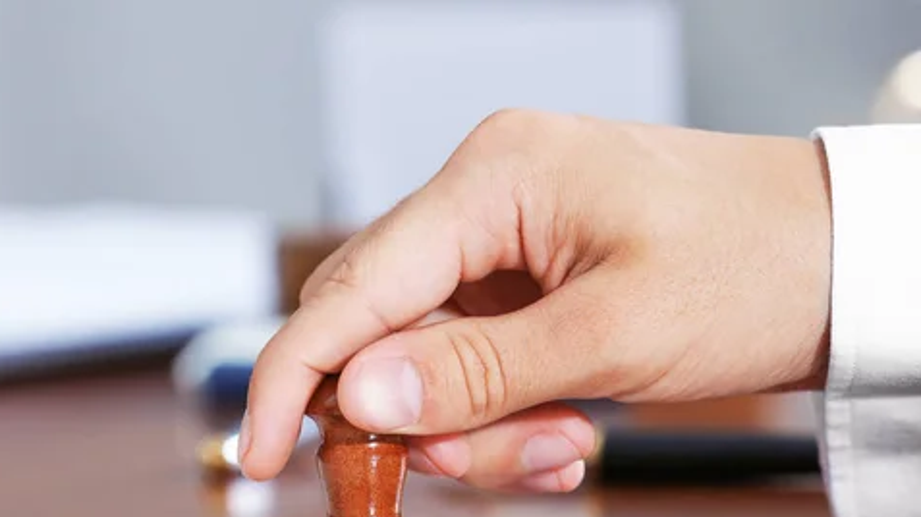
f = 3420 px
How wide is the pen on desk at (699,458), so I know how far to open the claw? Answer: 1.5 centimetres
